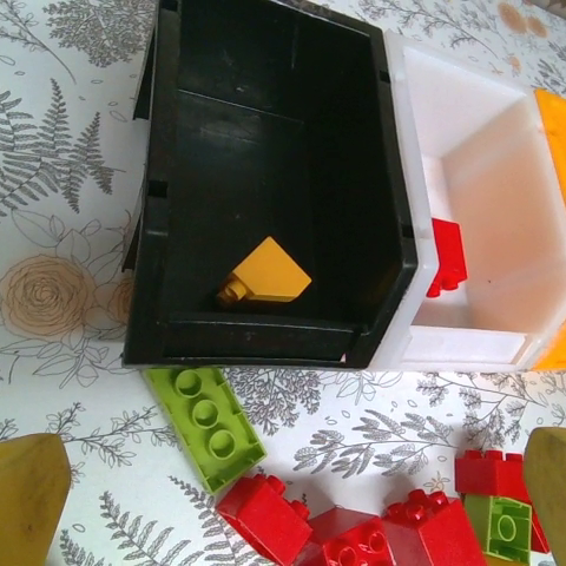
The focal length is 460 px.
- In the image, going from the black bin at column 159, row 178 to the orange brick at column 265, row 274, is the direction up or down?
- Down.
- Getting the black bin at column 159, row 178 to the orange brick at column 265, row 274 means moving it which way on screen, right or left?
- Right.
